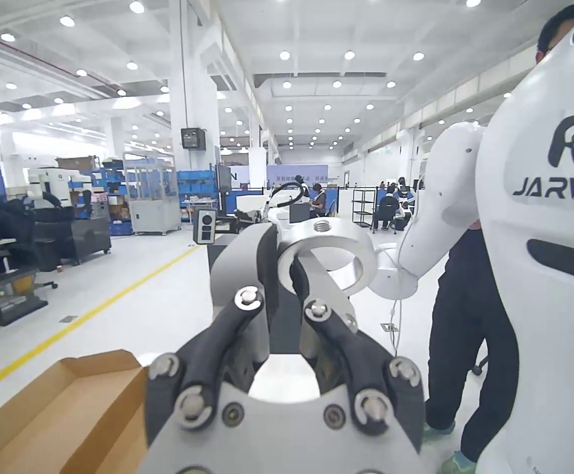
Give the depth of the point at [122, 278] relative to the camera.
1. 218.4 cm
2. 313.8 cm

2. 313.8 cm

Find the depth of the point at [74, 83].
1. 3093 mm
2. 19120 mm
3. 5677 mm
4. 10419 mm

3. 5677 mm

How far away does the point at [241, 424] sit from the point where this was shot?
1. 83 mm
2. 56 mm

2. 56 mm

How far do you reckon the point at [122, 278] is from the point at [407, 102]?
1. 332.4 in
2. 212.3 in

1. 332.4 in

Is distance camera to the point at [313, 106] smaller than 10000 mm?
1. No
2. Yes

2. Yes

